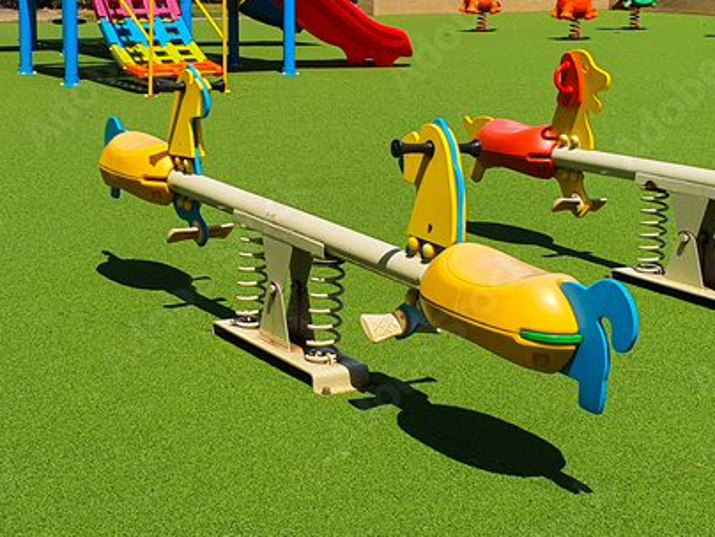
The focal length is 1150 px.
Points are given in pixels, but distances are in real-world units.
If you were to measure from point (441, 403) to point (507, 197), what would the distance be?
12.4 ft

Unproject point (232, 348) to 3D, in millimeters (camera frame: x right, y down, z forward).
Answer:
(-549, 340, 5107)

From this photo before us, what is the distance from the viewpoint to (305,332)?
5001 mm

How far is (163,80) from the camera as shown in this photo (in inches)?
582

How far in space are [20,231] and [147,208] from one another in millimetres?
1001

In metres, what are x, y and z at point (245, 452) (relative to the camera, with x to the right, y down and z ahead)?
(-0.39, 0.62, 4.07)

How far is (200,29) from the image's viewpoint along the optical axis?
70.2 ft

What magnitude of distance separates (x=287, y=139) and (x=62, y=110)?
9.86ft

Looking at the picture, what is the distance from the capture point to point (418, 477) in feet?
12.9

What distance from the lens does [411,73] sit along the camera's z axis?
636 inches

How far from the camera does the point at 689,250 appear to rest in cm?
589

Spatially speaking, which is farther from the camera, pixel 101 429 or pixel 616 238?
pixel 616 238

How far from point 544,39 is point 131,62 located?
34.2 feet

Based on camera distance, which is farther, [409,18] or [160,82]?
[409,18]

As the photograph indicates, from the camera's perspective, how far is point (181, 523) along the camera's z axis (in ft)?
11.7

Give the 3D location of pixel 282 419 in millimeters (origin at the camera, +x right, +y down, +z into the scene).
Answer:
(-282, 545, 4352)

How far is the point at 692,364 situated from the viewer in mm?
4987

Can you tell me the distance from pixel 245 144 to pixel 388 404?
229 inches

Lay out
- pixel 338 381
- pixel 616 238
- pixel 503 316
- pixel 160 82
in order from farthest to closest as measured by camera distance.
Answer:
pixel 160 82 > pixel 616 238 > pixel 338 381 > pixel 503 316

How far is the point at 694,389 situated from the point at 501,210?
10.4ft

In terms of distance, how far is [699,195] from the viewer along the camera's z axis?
574 centimetres

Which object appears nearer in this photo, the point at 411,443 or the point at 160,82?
the point at 411,443

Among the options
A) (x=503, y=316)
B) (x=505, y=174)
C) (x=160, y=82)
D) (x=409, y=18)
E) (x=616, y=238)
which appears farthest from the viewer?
(x=409, y=18)
